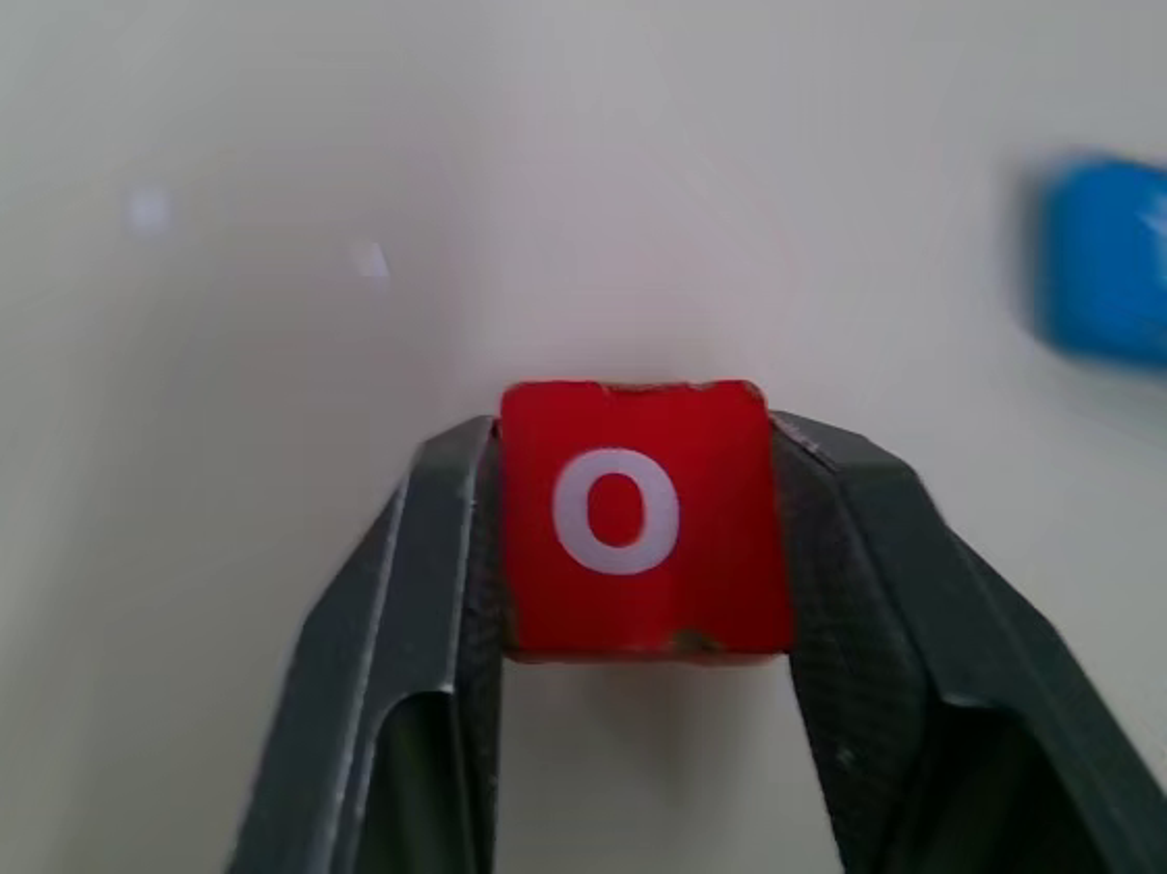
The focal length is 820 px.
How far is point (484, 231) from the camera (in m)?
0.119
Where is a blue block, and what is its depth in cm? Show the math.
Pixel: (1103, 260)
Endpoints: (1097, 156), (1097, 360)
Size in the image = 360 − 156 = 204 px
Real size ≈ 3.0 cm
Depth = focal length × real size / size in the image = 820 × 3.0 / 204 = 12.1 cm
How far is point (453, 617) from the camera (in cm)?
6.5
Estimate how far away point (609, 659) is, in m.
0.086
